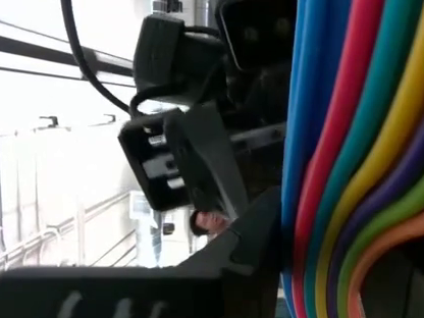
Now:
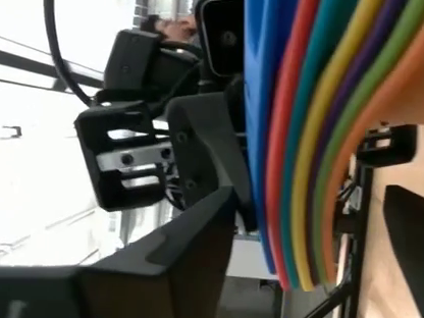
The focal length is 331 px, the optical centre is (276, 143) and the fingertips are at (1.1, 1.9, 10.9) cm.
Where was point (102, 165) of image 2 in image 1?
[149, 172]
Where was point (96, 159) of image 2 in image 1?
[142, 167]
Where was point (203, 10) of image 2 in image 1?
[222, 11]
